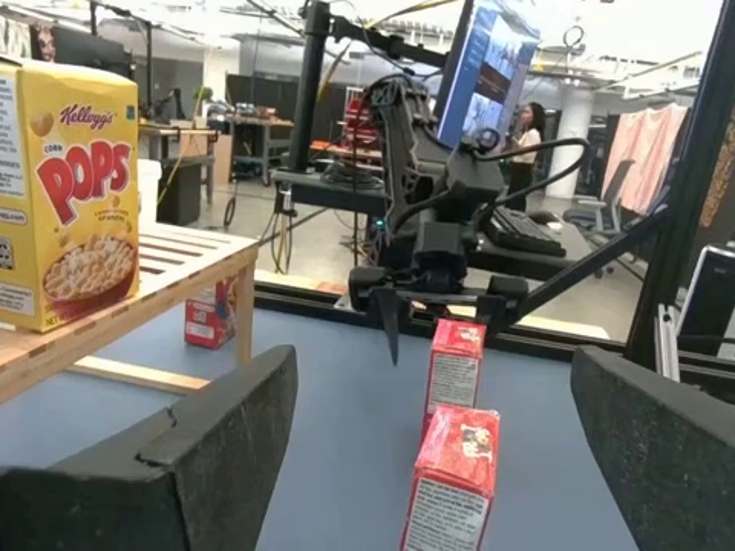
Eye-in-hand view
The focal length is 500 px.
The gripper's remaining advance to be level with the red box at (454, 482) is eleven centimetres.
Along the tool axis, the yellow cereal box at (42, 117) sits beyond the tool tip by thirteen centimetres.
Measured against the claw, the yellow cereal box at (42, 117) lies left.
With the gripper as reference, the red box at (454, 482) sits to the right.
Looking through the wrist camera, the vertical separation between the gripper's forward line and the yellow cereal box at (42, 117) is five centimetres up.
